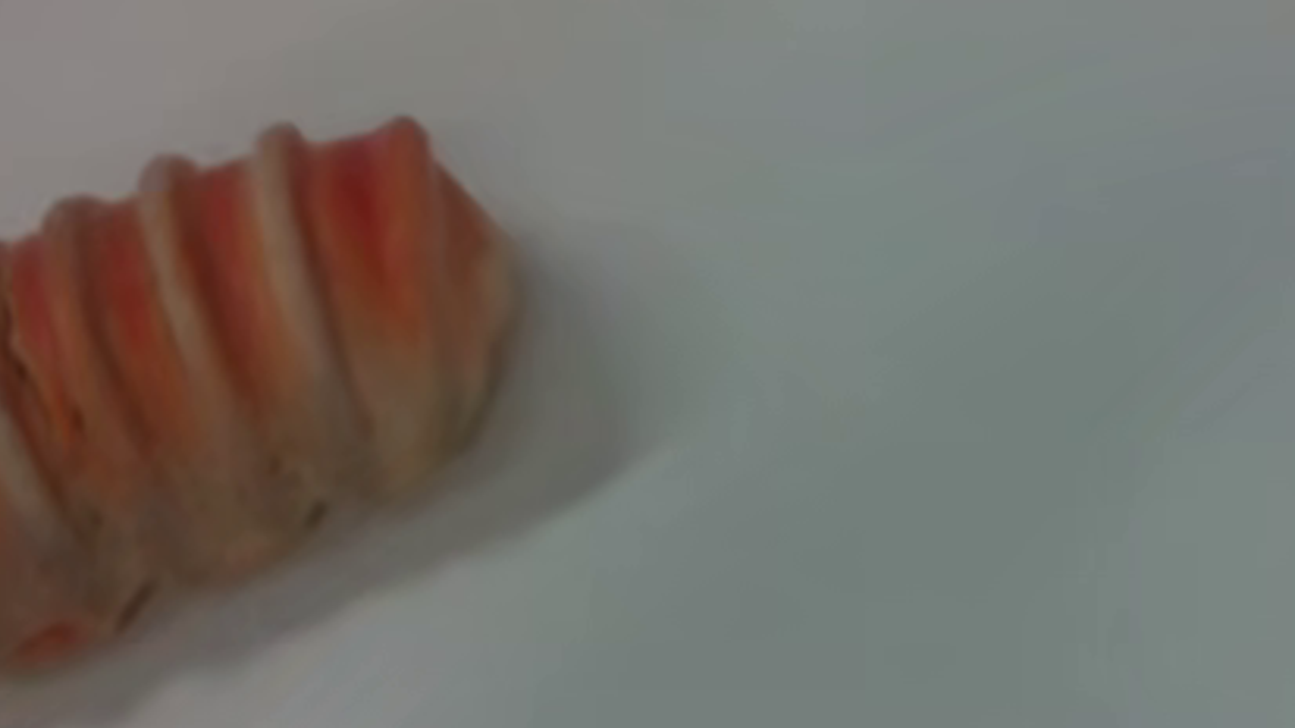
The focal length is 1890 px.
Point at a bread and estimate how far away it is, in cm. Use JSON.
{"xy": [145, 343], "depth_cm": 26.8}
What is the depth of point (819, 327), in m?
0.297
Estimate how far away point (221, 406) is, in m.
0.268
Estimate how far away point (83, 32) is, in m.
0.359
